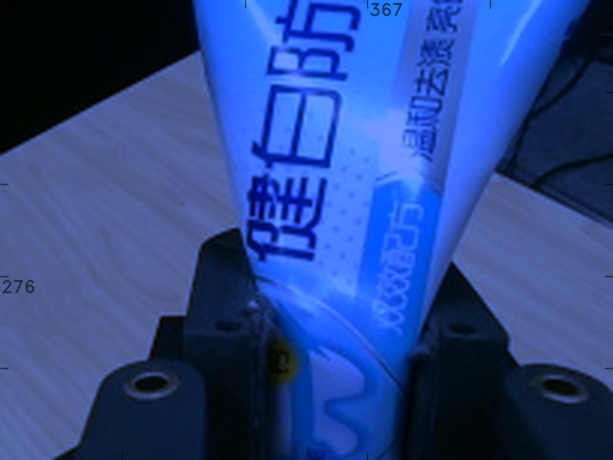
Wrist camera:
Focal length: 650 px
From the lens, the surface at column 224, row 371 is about 3.1 inches away.
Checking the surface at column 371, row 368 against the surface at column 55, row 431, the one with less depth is the surface at column 371, row 368.
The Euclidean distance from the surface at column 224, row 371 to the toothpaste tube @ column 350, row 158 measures 1.2 inches.
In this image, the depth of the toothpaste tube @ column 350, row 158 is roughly 3.2 inches.
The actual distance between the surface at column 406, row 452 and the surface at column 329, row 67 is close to 2.0 inches.
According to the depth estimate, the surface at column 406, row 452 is 3.5 inches from the camera.
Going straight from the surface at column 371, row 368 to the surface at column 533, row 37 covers 1.8 inches.
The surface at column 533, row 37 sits 3.2 inches from the camera.
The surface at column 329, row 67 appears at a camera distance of 3.2 inches.
